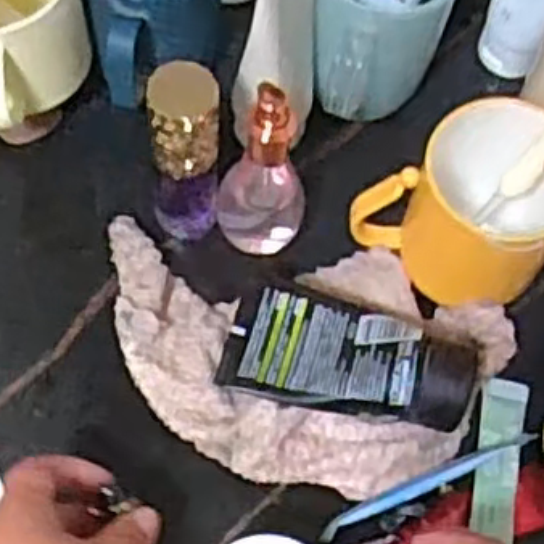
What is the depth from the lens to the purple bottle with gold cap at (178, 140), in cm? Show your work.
Edges: (182, 60), (182, 243)
True span across the view ≈ 9.8 cm
Apparent span = 243 − 60 = 183 px
Focal length ≈ 1030 px
Depth = focal length × true span ÷ apparent span = 1030 × 9.8 ÷ 183 = 55.2 cm
